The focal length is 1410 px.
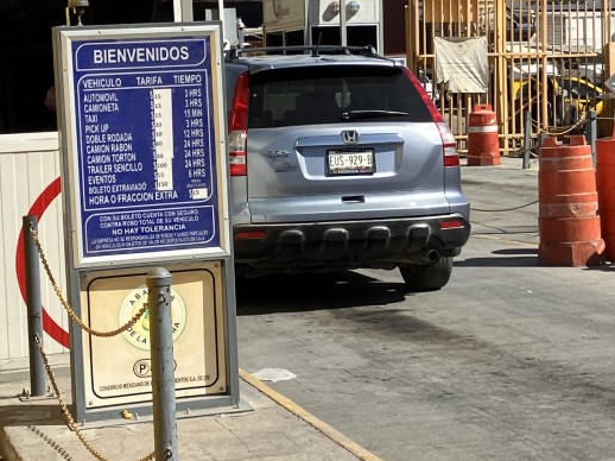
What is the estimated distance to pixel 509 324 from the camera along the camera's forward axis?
377 inches

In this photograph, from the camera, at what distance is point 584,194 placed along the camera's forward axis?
1177 centimetres

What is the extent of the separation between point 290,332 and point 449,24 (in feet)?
60.6

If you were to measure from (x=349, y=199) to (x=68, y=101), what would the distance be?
3906 mm

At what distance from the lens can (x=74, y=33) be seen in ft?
21.3

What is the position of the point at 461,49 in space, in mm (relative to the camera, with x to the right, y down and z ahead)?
(2926, -3446, 26623)

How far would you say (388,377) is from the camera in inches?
318

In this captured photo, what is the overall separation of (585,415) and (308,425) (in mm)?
1434

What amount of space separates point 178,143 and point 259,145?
3.38 meters

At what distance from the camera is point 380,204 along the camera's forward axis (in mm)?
10147

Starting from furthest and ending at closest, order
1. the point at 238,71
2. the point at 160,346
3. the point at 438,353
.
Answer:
the point at 238,71
the point at 438,353
the point at 160,346

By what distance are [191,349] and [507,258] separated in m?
6.62

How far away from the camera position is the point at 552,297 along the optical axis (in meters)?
10.6

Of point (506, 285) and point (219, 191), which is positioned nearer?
point (219, 191)

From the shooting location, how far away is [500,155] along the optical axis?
27.1 m

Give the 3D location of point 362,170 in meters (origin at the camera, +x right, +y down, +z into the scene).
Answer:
(0.40, -0.43, 10.17)

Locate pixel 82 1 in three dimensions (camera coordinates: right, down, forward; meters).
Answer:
(-1.10, -1.12, 6.88)

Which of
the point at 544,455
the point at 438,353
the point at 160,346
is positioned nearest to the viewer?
the point at 160,346

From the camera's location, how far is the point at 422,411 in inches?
284

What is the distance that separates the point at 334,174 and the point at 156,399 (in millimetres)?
5555

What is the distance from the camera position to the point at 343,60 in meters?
10.4

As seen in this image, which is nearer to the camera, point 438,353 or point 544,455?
point 544,455

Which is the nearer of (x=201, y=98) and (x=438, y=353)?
(x=201, y=98)
